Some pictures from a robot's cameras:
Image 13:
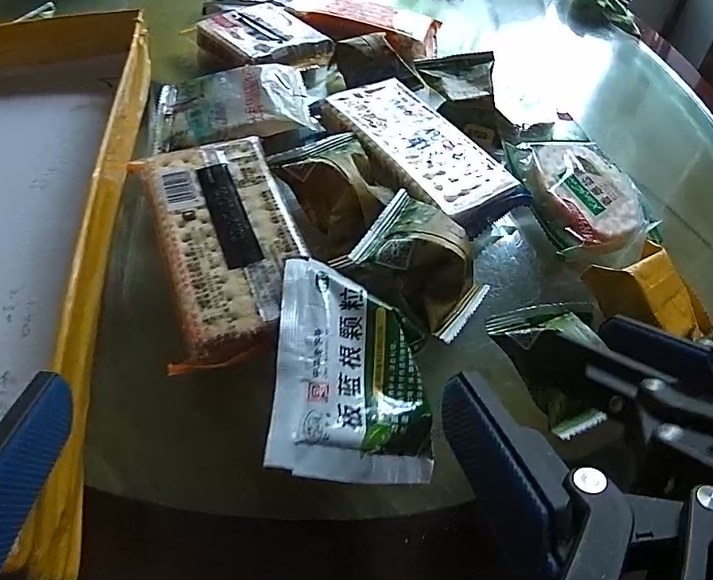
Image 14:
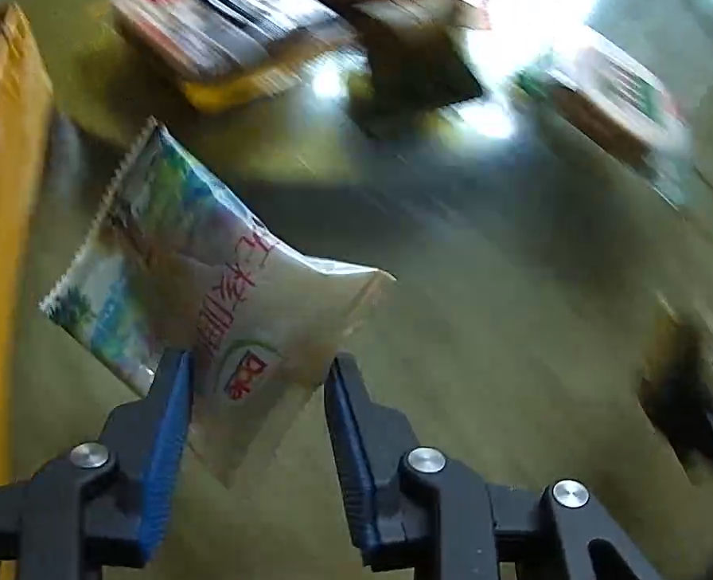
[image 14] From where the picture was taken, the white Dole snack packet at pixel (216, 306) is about 113 millimeters away.
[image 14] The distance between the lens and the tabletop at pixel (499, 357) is 184 millimeters.
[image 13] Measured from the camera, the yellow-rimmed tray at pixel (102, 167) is 168 millimeters away.
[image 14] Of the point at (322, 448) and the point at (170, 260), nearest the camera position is the point at (170, 260).
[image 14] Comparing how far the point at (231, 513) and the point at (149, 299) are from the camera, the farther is the point at (231, 513).
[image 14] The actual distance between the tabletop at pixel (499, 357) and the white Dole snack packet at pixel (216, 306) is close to 116 millimeters.
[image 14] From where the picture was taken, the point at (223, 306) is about 112 millimeters away.
